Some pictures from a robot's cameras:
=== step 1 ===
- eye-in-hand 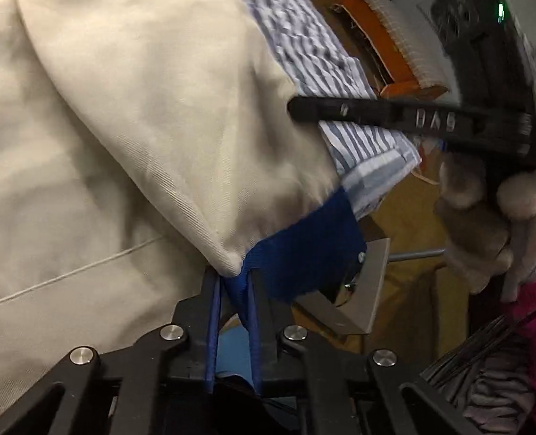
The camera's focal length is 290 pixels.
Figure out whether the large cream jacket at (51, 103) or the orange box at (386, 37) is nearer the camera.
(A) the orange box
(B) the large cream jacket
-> (B)
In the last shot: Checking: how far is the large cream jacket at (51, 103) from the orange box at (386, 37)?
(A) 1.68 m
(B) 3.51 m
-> (A)
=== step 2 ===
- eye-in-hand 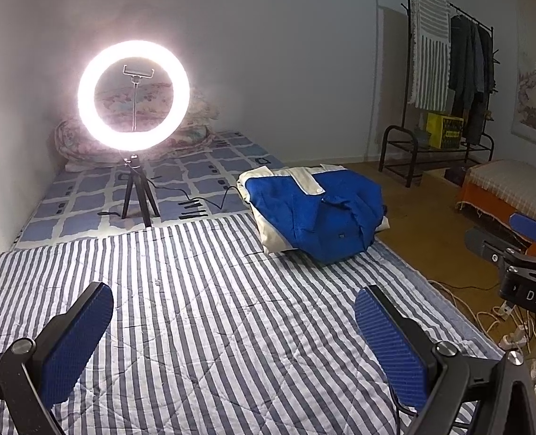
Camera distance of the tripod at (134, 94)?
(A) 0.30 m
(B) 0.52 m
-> (B)
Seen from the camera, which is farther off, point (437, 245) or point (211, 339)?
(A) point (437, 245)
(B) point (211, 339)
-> (A)
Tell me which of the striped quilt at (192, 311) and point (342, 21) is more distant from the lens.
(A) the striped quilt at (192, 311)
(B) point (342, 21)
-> (B)
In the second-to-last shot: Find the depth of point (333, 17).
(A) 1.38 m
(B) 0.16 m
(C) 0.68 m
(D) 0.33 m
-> (A)
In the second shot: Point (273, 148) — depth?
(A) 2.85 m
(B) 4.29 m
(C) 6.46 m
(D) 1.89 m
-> (D)
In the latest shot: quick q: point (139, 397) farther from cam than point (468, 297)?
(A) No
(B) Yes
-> (A)
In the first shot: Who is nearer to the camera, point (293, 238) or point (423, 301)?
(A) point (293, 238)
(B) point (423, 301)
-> (A)
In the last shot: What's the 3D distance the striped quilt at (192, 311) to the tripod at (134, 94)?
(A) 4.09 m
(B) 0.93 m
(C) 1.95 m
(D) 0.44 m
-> (D)
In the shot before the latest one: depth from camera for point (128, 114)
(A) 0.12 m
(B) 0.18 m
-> (A)
